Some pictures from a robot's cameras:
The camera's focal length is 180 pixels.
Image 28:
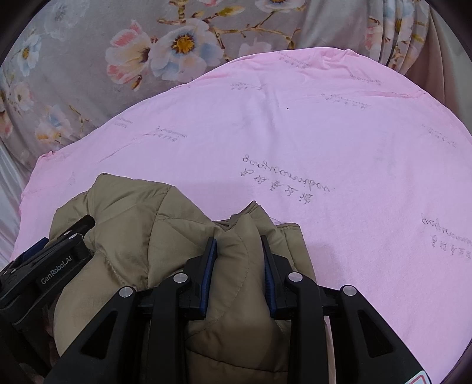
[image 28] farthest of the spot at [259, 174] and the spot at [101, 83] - the spot at [101, 83]
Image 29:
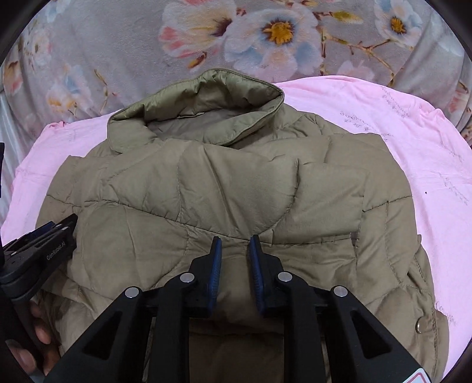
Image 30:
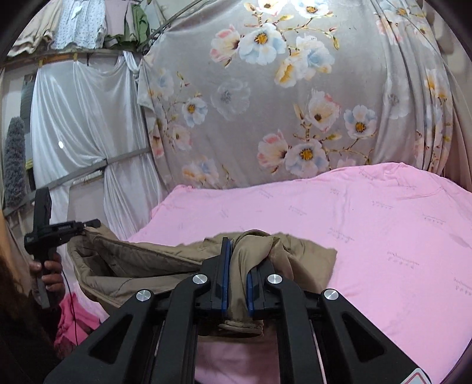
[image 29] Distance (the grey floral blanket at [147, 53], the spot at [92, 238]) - 0.407 m
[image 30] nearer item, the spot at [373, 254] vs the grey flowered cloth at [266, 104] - the spot at [373, 254]
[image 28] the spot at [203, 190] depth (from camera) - 0.190 m
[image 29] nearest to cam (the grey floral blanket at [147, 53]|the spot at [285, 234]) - the spot at [285, 234]
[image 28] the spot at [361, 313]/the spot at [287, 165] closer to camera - the spot at [361, 313]
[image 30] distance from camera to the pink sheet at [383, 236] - 0.357 m
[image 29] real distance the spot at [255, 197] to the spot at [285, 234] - 0.029 m
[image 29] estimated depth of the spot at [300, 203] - 0.111 m
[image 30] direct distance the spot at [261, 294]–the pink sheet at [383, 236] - 0.473 m
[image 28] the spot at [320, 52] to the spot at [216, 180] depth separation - 0.174 m
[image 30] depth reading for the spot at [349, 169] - 0.754 m
